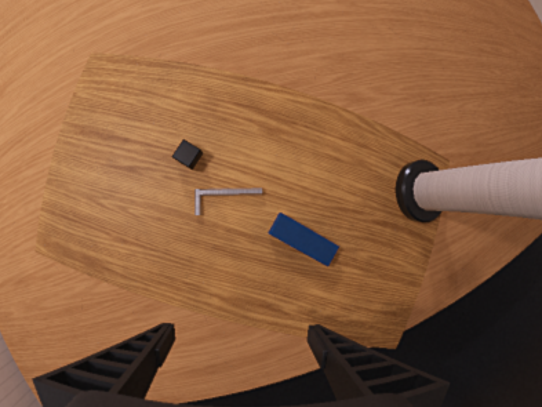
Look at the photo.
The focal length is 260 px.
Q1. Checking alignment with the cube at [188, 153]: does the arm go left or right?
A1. Left.

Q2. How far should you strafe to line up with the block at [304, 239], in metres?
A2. Right: 0.073 m.

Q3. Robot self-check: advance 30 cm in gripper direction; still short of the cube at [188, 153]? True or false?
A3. False.

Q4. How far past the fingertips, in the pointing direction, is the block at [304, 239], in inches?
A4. Approximately 6.6 in.

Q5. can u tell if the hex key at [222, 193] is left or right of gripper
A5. Left.

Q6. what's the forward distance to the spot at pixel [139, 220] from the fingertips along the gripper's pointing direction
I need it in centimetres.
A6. Approximately 18.0 cm.

